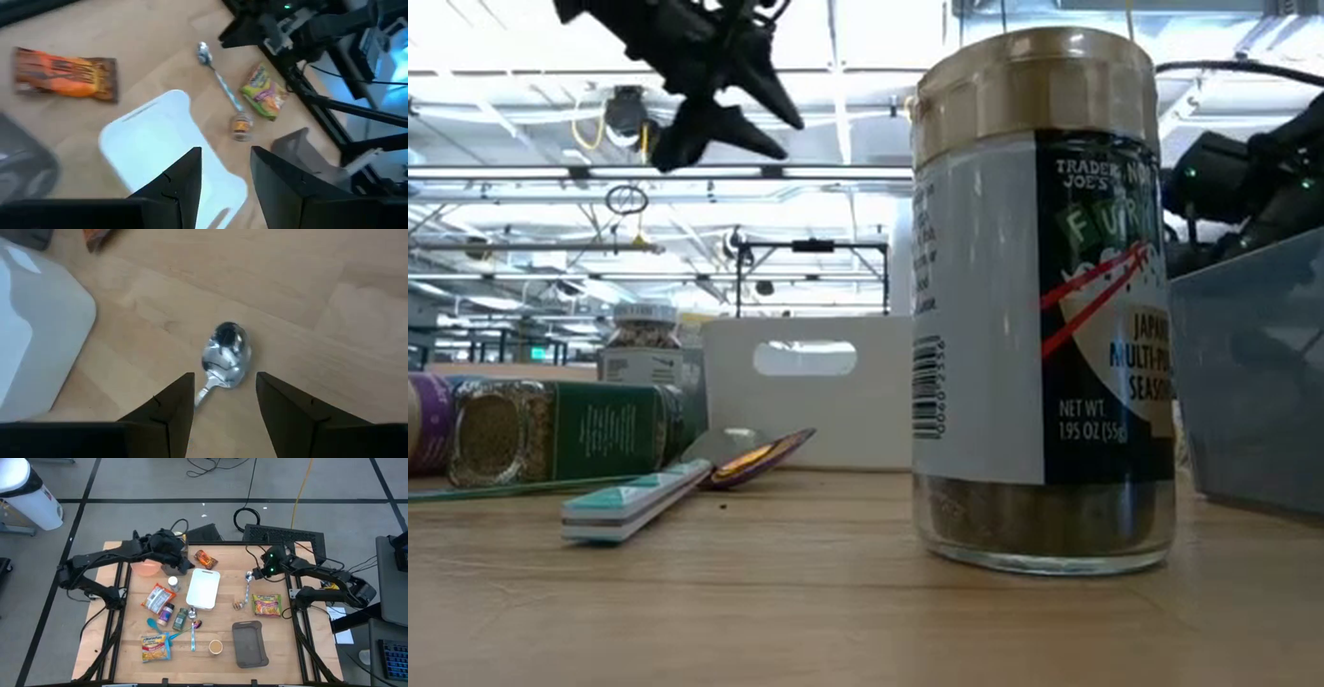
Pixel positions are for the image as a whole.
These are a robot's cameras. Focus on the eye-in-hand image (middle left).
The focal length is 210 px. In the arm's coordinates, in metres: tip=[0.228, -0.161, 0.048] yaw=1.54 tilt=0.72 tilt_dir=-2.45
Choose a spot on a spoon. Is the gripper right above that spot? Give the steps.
Spoon: at (222, 358)
Where the gripper would land: (247, 379)
Error right in the picture ~ -0.013 m
Error up in the picture ~ 0.014 m
Picture right, in the arm's axes = (cos(yaw), sin(yaw)) = (cos(1.54), sin(1.54)) = (0.031, 1.000)
Picture up, in the arm's axes = (-sin(yaw), cos(yaw)) = (-1.000, 0.031)
Move = error right * picture right + error up * picture up = -0.013 * (0.031, 1.000) + 0.014 * (-1.000, 0.031) = (-0.014, -0.013) m
Goal = tip + move = (0.228, -0.161) + (-0.014, -0.013) = (0.214, -0.174) m
Length of the move = sqrt((-0.014)**2 + (-0.013)**2) = 0.019 m
Lined up (within 0.02 m)? 0.019 < 0.02, so yes
